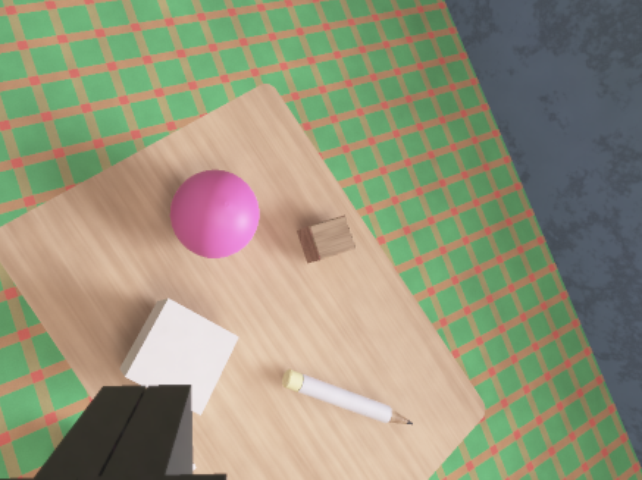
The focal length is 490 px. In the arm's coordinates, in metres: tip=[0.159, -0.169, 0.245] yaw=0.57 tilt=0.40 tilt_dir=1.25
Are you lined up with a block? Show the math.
Block: pixel (179, 351)
Going straight down, the gripper lands at: (108, 358)
Gap right in the picture ≈ 0.043 m
Gap up in the picture ≈ 0.007 m
Picture right, in the arm's axes = (cos(yaw), sin(yaw)) = (cos(0.57), sin(0.57)) = (0.842, 0.540)
Picture up, in the arm's axes = (-sin(yaw), cos(yaw)) = (-0.540, 0.842)
Move = gap right * picture right + gap up * picture up = 0.043 * (0.842, 0.540) + 0.007 * (-0.540, 0.842) = (0.032, 0.029) m
New position = tip + move = (0.159, -0.169) + (0.032, 0.029) = (0.191, -0.140) m
Distance to move = sqrt(0.032^2 + 0.029^2) = 0.043 m
Lined up (within 0.02 m)? 0.043 >= 0.02, so no
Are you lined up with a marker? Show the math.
Marker: pixel (341, 398)
Going straight down, the gripper lands at: (108, 358)
Gap right in the picture ≈ 0.181 m
Gap up in the picture ≈ -0.036 m
Picture right, in the arm's axes = (cos(yaw), sin(yaw)) = (cos(0.57), sin(0.57)) = (0.842, 0.540)
Picture up, in the arm's axes = (-sin(yaw), cos(yaw)) = (-0.540, 0.842)
Move = gap right * picture right + gap up * picture up = 0.181 * (0.842, 0.540) + (-0.036) * (-0.540, 0.842) = (0.172, 0.067) m
New position = tip + move = (0.159, -0.169) + (0.172, 0.067) = (0.331, -0.102) m
Distance to move = sqrt(0.172^2 + 0.067^2) = 0.185 m
Lined up (within 0.02 m)? 0.185 >= 0.02, so no
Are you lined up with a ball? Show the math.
Ball: pixel (215, 213)
Going straight down, the gripper lands at: (108, 358)
Gap right in the picture ≈ 0.064 m
Gap up in the picture ≈ 0.098 m
Picture right, in the arm's axes = (cos(yaw), sin(yaw)) = (cos(0.57), sin(0.57)) = (0.842, 0.540)
Picture up, in the arm's axes = (-sin(yaw), cos(yaw)) = (-0.540, 0.842)
Move = gap right * picture right + gap up * picture up = 0.064 * (0.842, 0.540) + 0.098 * (-0.540, 0.842) = (0.001, 0.117) m
New position = tip + move = (0.159, -0.169) + (0.001, 0.117) = (0.160, -0.052) m
Distance to move = sqrt(0.001^2 + 0.117^2) = 0.117 m
Lined up (within 0.02 m)? 0.117 >= 0.02, so no
